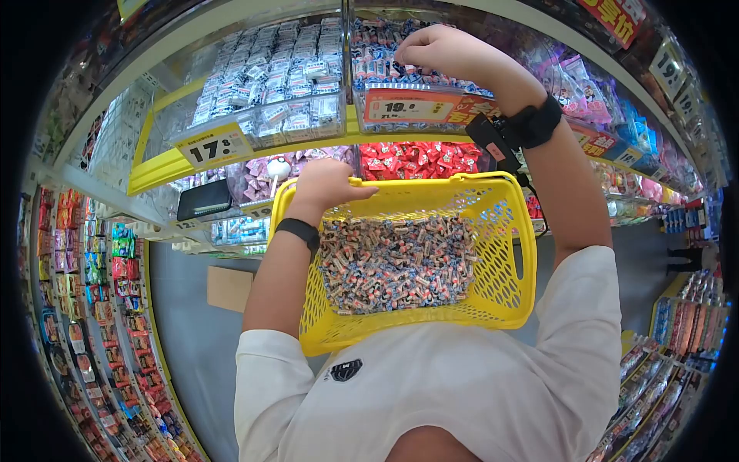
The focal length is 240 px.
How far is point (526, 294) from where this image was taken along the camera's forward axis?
400mm

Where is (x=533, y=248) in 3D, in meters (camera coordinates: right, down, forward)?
(0.306, 0.016, 0.396)

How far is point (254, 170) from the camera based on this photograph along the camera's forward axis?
42.2cm

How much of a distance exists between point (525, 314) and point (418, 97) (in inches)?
16.65

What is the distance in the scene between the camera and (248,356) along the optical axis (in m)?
0.223

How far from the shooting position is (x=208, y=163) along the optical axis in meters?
0.242

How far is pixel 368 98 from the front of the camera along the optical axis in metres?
0.203

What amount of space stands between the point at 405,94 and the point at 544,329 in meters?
0.289

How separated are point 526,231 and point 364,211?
341 mm

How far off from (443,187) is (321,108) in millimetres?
268

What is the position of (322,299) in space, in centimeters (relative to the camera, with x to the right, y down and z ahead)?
(-13.7, 14.5, 55.5)

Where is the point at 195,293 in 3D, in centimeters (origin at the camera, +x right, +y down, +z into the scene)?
(-116.8, 34.0, 114.7)

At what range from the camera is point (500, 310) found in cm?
46.0

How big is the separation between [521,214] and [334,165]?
1.200 ft

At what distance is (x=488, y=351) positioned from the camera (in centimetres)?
21.4

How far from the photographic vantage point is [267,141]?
0.268 metres

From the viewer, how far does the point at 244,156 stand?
0.827 feet
